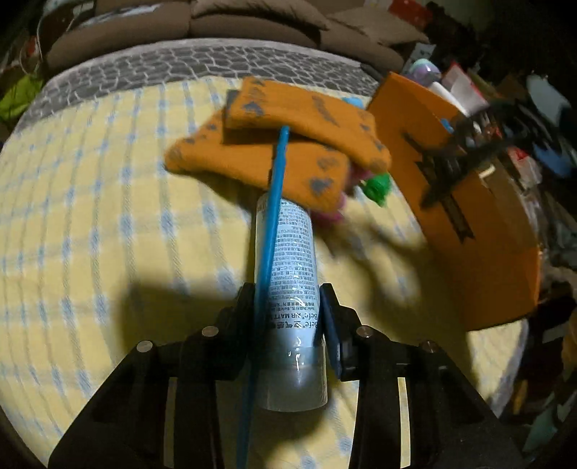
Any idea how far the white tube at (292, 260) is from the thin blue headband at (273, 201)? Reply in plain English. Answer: A straight line from the white tube at (292, 260) to the thin blue headband at (273, 201) would be 2.9 centimeters long.
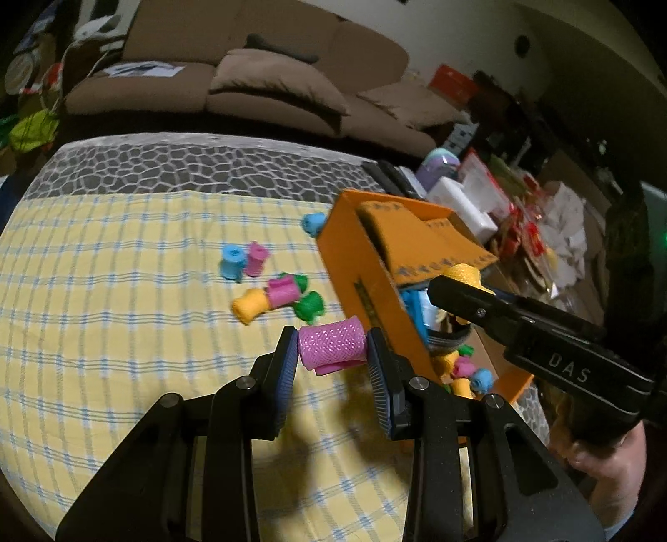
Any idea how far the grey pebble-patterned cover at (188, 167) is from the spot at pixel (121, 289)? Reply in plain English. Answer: A straight line from the grey pebble-patterned cover at (188, 167) to the spot at pixel (121, 289) would be 23.6 centimeters long.
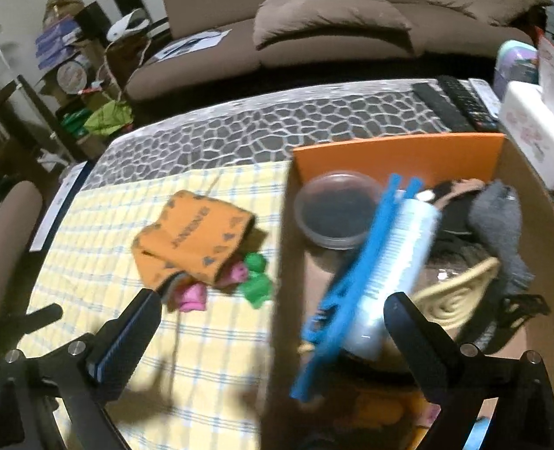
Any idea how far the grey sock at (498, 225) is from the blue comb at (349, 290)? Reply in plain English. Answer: A straight line from the grey sock at (498, 225) to the blue comb at (349, 290) would be 13.8 centimeters long.
